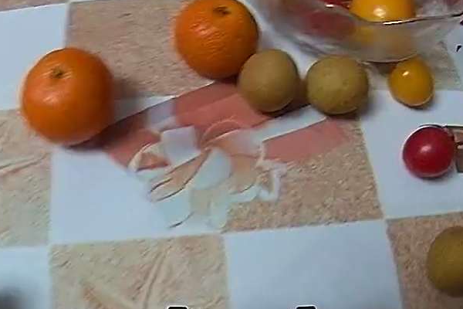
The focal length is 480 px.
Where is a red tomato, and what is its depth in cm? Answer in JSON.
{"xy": [428, 154], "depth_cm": 18.5}
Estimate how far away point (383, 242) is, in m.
0.185
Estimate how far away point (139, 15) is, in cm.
21.8
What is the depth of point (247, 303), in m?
0.170
